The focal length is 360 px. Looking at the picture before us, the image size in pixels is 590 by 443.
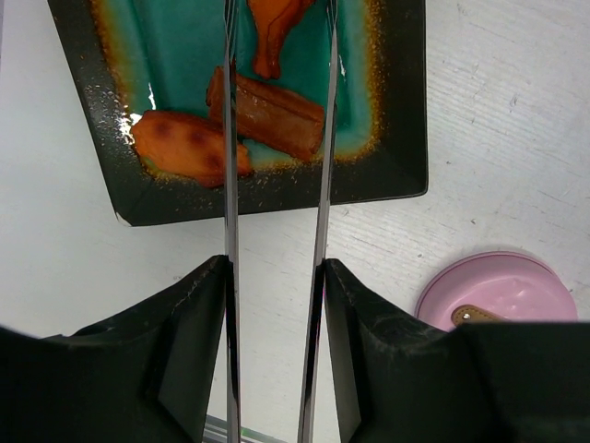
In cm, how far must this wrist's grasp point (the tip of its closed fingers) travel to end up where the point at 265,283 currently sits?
14.1

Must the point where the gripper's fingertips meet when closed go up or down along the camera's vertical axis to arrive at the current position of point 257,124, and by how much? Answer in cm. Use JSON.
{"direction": "up", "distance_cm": 7.7}

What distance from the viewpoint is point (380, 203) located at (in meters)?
0.26

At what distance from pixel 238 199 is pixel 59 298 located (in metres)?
0.20

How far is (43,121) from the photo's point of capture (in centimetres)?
25.4

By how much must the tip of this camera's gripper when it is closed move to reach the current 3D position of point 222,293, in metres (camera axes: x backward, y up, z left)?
(0.008, -0.010, 0.020)

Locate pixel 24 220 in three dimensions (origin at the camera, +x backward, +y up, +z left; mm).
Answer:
(-285, 4, 210)

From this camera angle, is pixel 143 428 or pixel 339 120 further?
pixel 339 120

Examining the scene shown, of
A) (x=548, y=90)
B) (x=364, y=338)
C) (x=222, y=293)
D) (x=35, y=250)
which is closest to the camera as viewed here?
(x=364, y=338)

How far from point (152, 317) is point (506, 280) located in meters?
0.24

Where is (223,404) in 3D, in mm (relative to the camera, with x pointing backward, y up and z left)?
(-338, -169, 61)

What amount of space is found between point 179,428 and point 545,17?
0.886 ft

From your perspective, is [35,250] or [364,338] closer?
[364,338]

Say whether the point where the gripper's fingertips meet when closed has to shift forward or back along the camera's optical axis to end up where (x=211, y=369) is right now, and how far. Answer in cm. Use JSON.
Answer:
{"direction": "back", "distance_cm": 2.5}

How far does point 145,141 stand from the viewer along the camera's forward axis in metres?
0.22

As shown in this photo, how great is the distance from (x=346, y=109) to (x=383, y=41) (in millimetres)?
42

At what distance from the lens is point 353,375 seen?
0.270ft

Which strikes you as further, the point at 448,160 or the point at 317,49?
the point at 448,160

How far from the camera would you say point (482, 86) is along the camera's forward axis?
22.2cm

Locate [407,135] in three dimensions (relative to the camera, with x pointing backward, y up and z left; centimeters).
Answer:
(-21.4, 5.3, -7.1)

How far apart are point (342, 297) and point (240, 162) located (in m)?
0.15

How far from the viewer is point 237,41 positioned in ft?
0.70

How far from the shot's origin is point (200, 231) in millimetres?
275

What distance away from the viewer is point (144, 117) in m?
0.22

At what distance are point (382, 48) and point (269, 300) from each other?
195 mm

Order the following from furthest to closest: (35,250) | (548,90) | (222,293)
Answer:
(35,250) > (548,90) > (222,293)

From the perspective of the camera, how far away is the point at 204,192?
24.1cm
